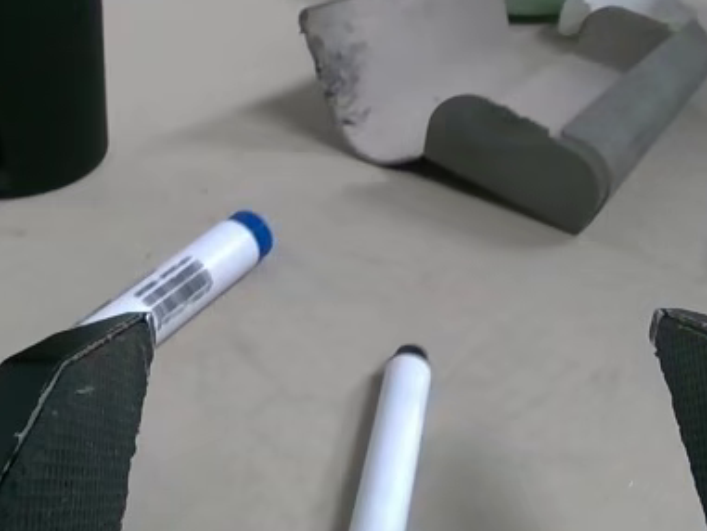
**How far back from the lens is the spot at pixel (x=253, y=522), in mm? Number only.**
124

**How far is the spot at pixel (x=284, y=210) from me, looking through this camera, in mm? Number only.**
211

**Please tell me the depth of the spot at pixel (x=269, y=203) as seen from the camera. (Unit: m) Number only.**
0.214

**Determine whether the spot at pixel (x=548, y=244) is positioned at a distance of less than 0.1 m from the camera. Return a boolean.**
False

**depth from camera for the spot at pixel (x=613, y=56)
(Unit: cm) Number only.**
31.8

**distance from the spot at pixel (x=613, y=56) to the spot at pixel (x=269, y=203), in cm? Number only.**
18.6

